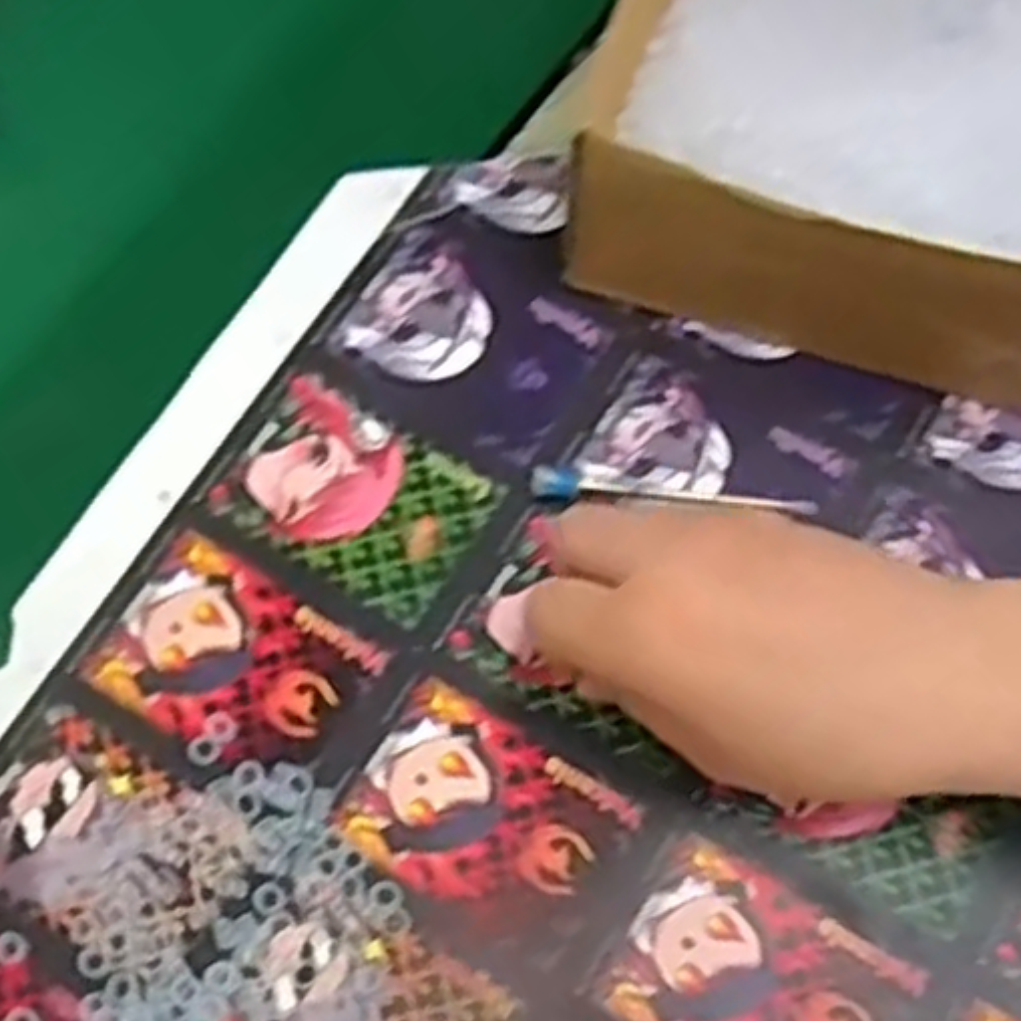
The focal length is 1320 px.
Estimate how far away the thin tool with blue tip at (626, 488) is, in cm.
41.9
